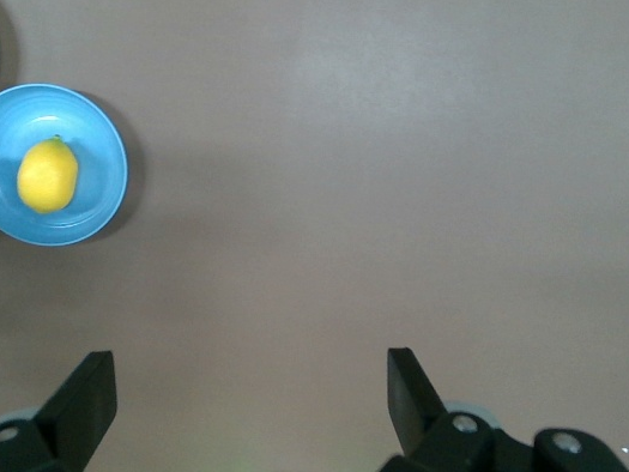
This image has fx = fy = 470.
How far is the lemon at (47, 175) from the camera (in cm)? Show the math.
Physical size ≈ 8.5 cm
Endpoints: (47, 139), (47, 212)
Apparent size = 212 − 139 = 73 px
Distance from the camera = focal length × physical size ÷ apparent size = 470 × 8.5 ÷ 73 = 54.7 cm
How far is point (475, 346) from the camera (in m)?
0.636
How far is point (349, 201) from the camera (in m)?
0.598
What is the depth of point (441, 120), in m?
0.582
